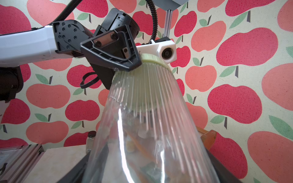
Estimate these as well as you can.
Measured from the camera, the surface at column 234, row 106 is 41.7 cm away.
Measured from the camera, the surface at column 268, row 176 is 32.1 cm away.
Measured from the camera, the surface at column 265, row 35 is 36.1 cm away.
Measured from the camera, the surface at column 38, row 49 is 19.4 cm away.
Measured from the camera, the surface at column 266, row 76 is 34.8 cm away.
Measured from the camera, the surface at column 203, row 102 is 53.5 cm away.
